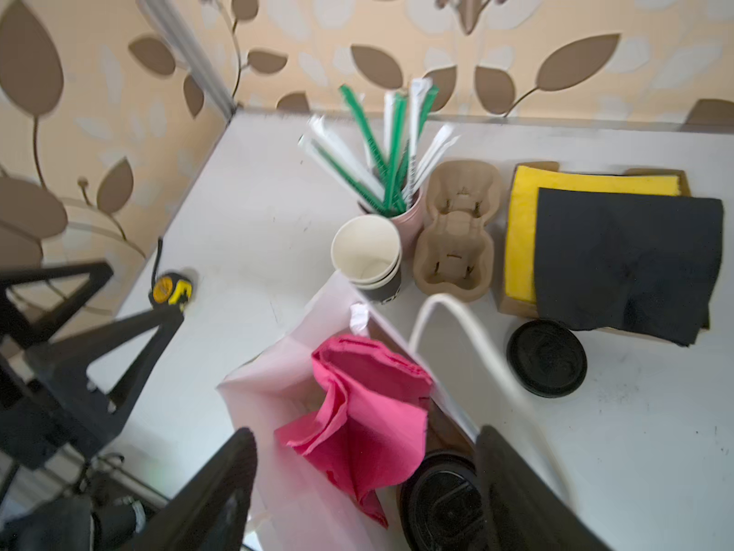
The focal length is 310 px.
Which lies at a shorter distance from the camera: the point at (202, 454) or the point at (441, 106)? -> The point at (202, 454)
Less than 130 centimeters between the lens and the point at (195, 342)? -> Yes
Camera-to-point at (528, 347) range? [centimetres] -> Approx. 39.0 centimeters
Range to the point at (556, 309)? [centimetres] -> Approx. 37.0 centimeters
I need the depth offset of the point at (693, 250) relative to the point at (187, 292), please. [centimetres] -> Approx. -19.9 centimeters
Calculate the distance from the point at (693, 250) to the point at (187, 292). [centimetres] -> Approx. 73.2 centimeters
